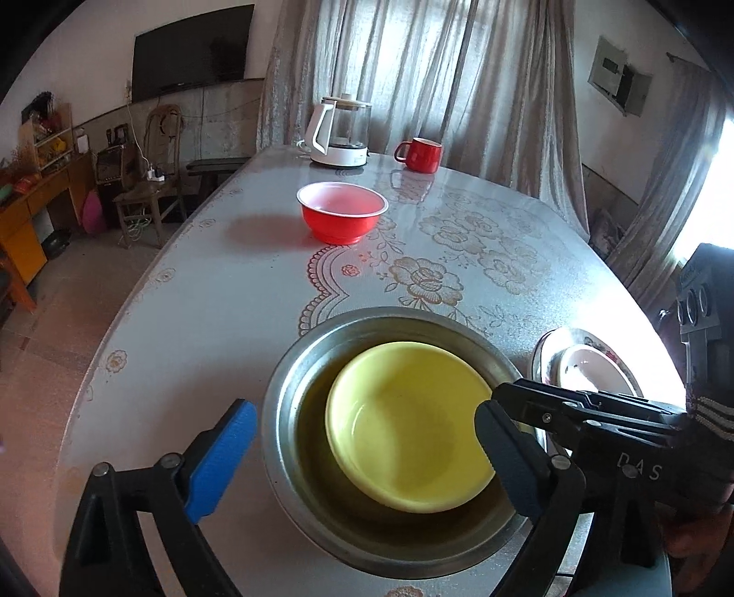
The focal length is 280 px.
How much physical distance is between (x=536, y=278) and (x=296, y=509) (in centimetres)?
45.0

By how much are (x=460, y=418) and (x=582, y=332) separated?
201 millimetres

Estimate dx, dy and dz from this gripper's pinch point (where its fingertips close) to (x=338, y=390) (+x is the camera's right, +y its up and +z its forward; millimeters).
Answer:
(-15, -5, 29)

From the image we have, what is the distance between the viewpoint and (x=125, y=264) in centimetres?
132.9

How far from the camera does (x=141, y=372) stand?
180 mm

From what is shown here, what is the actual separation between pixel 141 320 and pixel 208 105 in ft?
6.642

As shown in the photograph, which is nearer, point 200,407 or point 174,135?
point 200,407

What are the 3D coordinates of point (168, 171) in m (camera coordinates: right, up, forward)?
(-1.458, 1.110, 1.491)

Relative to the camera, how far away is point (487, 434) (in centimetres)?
8.9

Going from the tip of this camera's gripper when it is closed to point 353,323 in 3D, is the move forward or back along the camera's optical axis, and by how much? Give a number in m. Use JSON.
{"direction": "forward", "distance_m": 0.057}

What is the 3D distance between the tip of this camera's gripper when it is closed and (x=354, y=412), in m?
0.062

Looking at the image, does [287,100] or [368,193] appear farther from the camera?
[287,100]

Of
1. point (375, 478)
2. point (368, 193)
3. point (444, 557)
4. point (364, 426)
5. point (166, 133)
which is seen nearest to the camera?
point (444, 557)

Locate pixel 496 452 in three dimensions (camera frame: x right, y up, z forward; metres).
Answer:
(0.045, -0.044, 0.080)

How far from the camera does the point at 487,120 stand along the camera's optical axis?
4.383 feet

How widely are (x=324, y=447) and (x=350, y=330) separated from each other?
0.078 metres

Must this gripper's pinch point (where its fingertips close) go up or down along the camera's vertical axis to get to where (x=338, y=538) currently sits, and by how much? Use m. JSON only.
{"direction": "down", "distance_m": 0.062}

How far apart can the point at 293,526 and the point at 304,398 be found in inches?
3.32

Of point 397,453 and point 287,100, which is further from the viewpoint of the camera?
point 287,100

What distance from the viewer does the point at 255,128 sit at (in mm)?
1481

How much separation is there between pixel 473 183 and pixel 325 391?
78.1 cm

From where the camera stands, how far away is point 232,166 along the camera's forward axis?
1.466 metres

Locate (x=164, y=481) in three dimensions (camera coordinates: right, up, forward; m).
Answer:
(-0.056, -0.045, 0.054)

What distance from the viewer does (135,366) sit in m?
0.181

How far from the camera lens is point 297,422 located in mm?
150

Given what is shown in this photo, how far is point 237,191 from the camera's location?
427 millimetres

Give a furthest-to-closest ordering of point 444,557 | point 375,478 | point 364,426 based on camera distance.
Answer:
point 364,426 > point 375,478 > point 444,557
